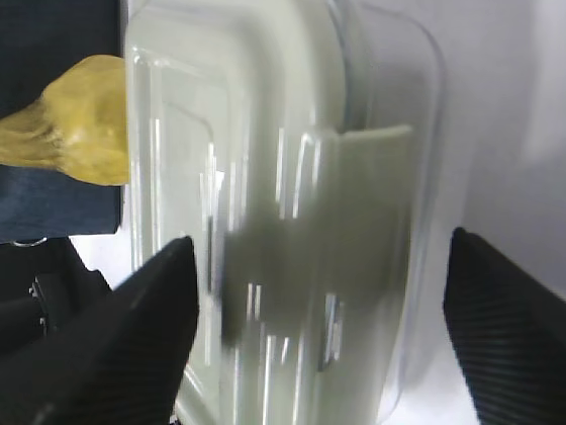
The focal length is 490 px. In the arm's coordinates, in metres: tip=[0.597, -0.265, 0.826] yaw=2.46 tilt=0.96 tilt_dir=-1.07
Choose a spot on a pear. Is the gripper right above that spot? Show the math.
Pear: pixel (80, 125)
Spot straight below the gripper: (321, 267)
Gap right in the image ≈ -0.181 m
Gap up in the image ≈ 0.030 m
Image right, in the arm's axes = (cos(yaw), sin(yaw)) = (cos(2.46), sin(2.46)) = (-0.777, 0.630)
Image up, in the arm's axes = (-sin(yaw), cos(yaw)) = (-0.630, -0.777)
Move = gap right × image right + gap up × image up = -0.181 × (-0.777, 0.630) + 0.030 × (-0.630, -0.777) = (0.122, -0.137) m
Target = tip + move = (0.597, -0.265) + (0.122, -0.137) = (0.719, -0.402) m
Distance to move = √(0.122² + (-0.137)²) = 0.183 m
Lined up (within 0.02 m)? 0.183 ≥ 0.02, so no
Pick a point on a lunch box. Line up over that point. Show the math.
Lunch box: pixel (272, 142)
Spot straight below the gripper: (321, 267)
Gap right in the image ≈ 0.013 m (measured in the arm's xy plane; from this camera angle, the point appears left of the landing spot)
Gap up in the image ≈ 0.032 m
Image right, in the arm's axes = (cos(yaw), sin(yaw)) = (cos(2.46), sin(2.46)) = (-0.777, 0.630)
Image up, in the arm's axes = (-sin(yaw), cos(yaw)) = (-0.630, -0.777)
Move = gap right × image right + gap up × image up = 0.013 × (-0.777, 0.630) + 0.032 × (-0.630, -0.777) = (-0.030, -0.017) m
Target = tip + move = (0.597, -0.265) + (-0.030, -0.017) = (0.567, -0.282) m
Distance to move = √((-0.030)² + (-0.017)²) = 0.034 m
Lined up before moving (within 0.02 m)? 0.034 ≥ 0.02, so no
